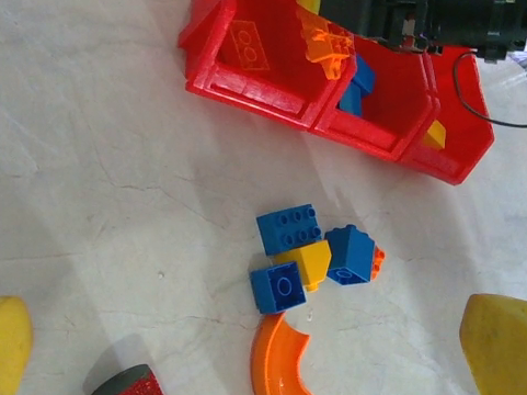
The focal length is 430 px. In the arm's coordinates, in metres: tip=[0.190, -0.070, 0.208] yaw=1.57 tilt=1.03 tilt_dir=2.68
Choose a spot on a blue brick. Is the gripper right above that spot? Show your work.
Blue brick: pixel (351, 245)
Spot straight below the gripper: (35, 337)
Gap right in the image ≈ 0.229 m
Gap up in the image ≈ 0.073 m
Image right, in the arm's axes = (cos(yaw), sin(yaw)) = (cos(1.57), sin(1.57)) = (0.001, 1.000)
Image up, in the arm's axes = (-sin(yaw), cos(yaw)) = (-1.000, 0.001)
Move = gap right * image right + gap up * image up = 0.229 * (0.001, 1.000) + 0.073 * (-1.000, 0.001) = (-0.073, 0.229) m
Goal = tip + move = (0.190, -0.070) + (-0.073, 0.229) = (0.117, 0.159) m
Length of the move = sqrt((-0.073)^2 + 0.229^2) = 0.240 m
Lined up (within 0.02 m)? 0.240 >= 0.02, so no
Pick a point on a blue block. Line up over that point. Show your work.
Blue block: pixel (277, 289)
Spot straight below the gripper: (35, 337)
Gap right in the image ≈ 0.156 m
Gap up in the image ≈ 0.034 m
Image right, in the arm's axes = (cos(yaw), sin(yaw)) = (cos(1.57), sin(1.57)) = (0.001, 1.000)
Image up, in the arm's axes = (-sin(yaw), cos(yaw)) = (-1.000, 0.001)
Move = gap right * image right + gap up * image up = 0.156 * (0.001, 1.000) + 0.034 * (-1.000, 0.001) = (-0.034, 0.156) m
Goal = tip + move = (0.190, -0.070) + (-0.034, 0.156) = (0.156, 0.086) m
Length of the move = sqrt((-0.034)^2 + 0.156^2) = 0.160 m
Lined up before moving (within 0.02 m)? 0.160 >= 0.02, so no
